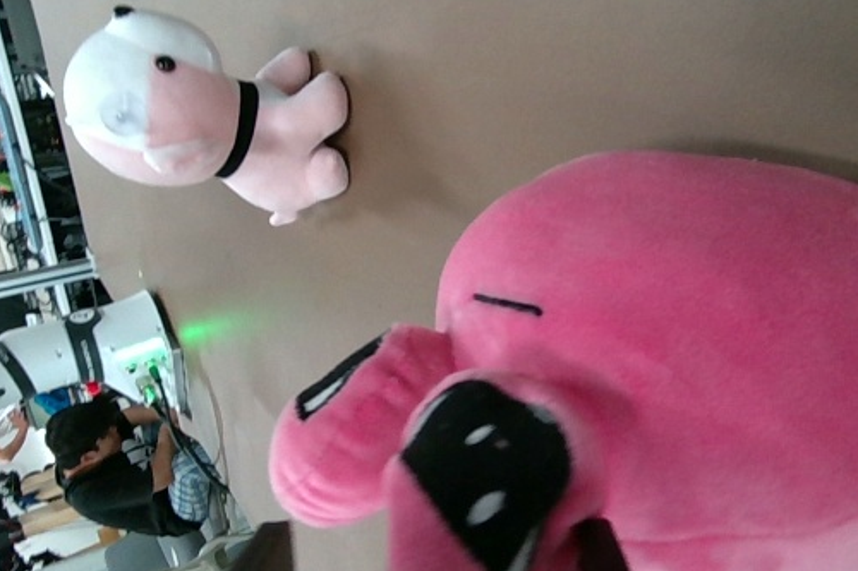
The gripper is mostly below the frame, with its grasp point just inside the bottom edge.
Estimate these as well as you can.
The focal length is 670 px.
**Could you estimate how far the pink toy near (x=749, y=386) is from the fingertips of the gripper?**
8.5 cm

